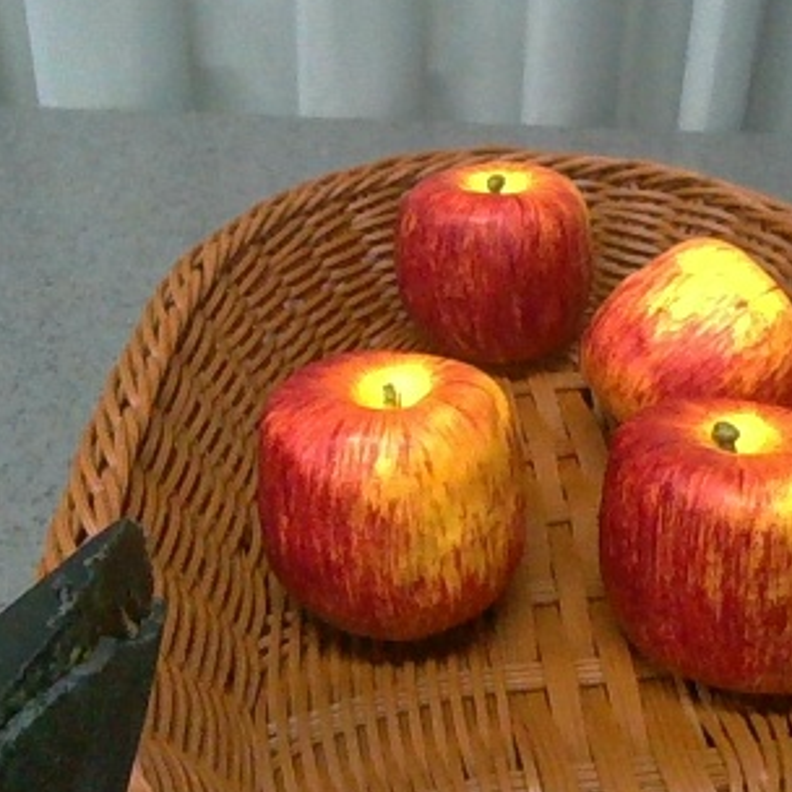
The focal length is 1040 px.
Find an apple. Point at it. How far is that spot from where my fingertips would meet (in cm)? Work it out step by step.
Where the fingertips would meet: pixel (578, 501), depth ≈ 10.2 cm
Apple: pixel (738, 504), depth ≈ 22.7 cm
Ahead = object depth - fingertip depth = 22.7 - 10.2 = 12.5 cm
Right of the fingertips ≈ 4.8 cm
Down from the fingertips ≈ 2.3 cm
Total distance = √(ahead² + right² + down²) = √(12.5² + 4.8² + 2.3²) = 13.6 cm
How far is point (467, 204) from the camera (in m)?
0.34
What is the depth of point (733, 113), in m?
0.67
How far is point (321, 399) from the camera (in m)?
0.24
